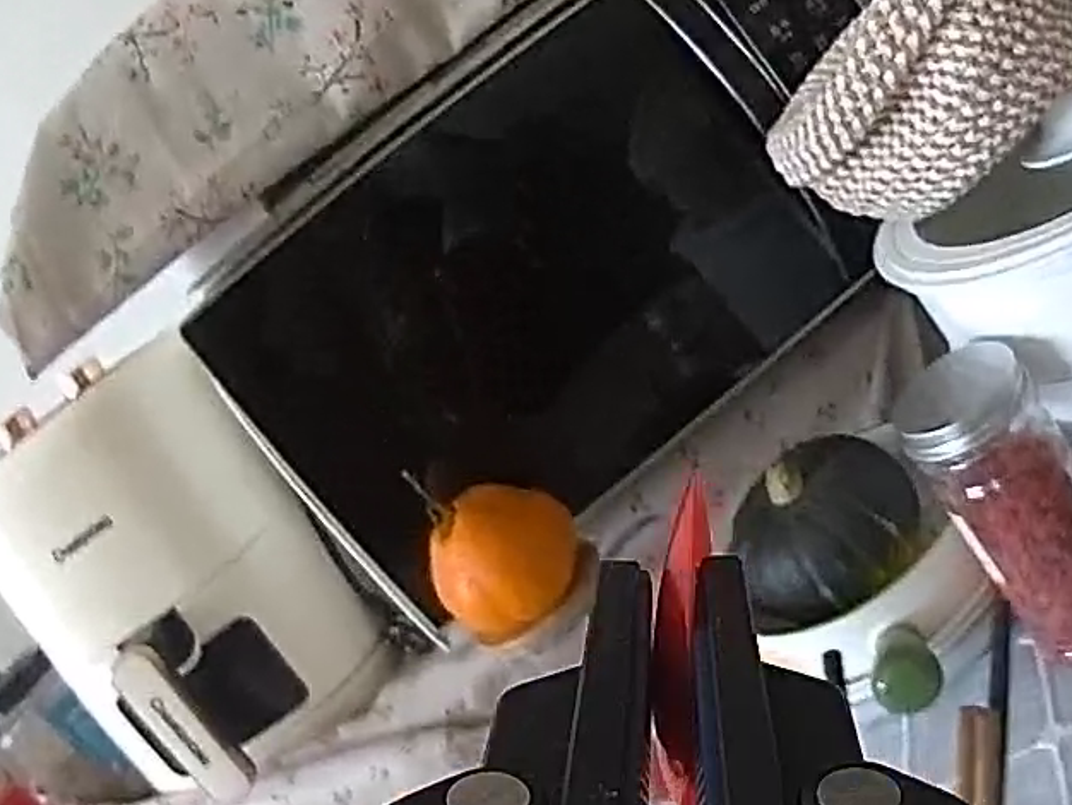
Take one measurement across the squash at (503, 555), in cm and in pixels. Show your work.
Actual size ≈ 7.8 cm
Edge pixels: (503, 485), (503, 639)
Apparent size = 639 − 485 = 154 px
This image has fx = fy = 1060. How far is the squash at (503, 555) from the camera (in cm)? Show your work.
Distance from the camera = focal length × actual size / apparent size = 1060 × 7.8 / 154 = 53.7 cm
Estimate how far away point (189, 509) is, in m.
0.63
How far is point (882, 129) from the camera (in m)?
0.44
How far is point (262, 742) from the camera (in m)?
0.63
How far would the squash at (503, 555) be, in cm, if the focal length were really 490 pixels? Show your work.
Distance from the camera = focal length × actual size / apparent size = 490 × 7.8 / 154 = 24.8 cm
